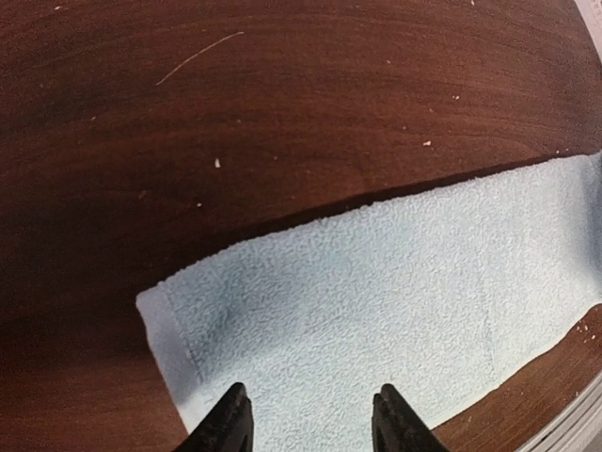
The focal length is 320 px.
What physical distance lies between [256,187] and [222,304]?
0.188 feet

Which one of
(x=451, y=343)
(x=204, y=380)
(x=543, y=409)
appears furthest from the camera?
(x=543, y=409)

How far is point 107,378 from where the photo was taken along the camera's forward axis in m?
0.13

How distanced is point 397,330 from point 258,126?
0.13m

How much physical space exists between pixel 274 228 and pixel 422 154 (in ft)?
0.32

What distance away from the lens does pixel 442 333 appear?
0.575ft

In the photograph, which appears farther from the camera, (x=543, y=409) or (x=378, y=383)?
(x=543, y=409)

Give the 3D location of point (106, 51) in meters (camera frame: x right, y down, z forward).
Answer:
(-0.109, -0.100, 0.127)

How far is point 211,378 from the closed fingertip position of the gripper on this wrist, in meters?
0.06

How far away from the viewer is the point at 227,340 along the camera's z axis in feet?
0.44

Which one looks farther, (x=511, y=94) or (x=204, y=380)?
(x=511, y=94)

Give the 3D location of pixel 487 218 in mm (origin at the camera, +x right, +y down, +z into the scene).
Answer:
(117, -11, 185)

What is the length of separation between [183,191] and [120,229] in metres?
0.04

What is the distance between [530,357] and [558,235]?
0.344ft

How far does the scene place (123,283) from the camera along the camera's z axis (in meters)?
0.13

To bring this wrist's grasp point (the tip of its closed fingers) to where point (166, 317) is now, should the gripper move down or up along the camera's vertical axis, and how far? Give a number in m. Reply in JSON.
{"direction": "up", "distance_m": 0.019}

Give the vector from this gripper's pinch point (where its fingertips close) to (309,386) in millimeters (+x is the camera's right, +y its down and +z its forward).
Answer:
(-1, 26, 59)

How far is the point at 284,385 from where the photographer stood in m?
0.15

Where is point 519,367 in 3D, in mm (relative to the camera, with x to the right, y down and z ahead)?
(171, 107, 202)

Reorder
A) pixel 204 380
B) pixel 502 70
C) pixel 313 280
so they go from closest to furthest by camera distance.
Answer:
pixel 204 380, pixel 313 280, pixel 502 70

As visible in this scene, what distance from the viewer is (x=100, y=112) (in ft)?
0.42

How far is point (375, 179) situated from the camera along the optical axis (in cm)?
16.7

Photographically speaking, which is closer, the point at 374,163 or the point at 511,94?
the point at 374,163

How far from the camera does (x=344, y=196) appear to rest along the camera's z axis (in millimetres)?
163

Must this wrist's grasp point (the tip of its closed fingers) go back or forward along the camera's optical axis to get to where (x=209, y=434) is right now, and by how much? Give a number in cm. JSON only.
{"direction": "back", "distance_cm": 3.0}

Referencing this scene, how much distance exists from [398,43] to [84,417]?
29.2 centimetres

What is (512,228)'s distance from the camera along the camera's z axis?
0.19 meters
